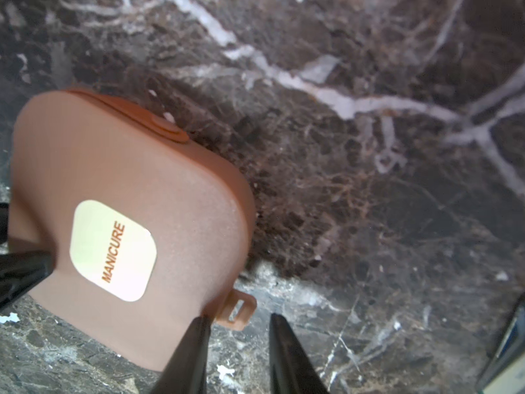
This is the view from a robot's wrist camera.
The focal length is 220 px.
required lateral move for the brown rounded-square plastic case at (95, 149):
Left.
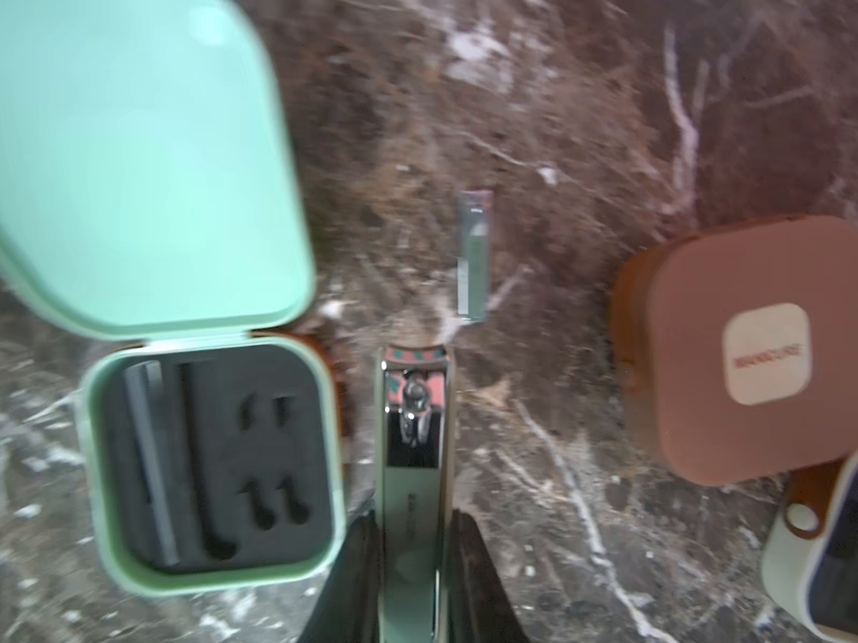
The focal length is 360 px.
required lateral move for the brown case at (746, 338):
Right.
